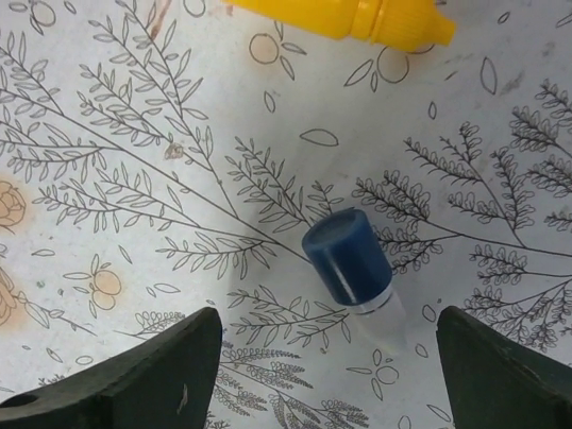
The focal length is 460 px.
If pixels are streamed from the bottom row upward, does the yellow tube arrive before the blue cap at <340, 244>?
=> no
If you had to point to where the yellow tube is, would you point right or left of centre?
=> right
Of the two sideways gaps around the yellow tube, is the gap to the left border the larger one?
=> yes
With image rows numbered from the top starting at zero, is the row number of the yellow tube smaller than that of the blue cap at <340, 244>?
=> yes
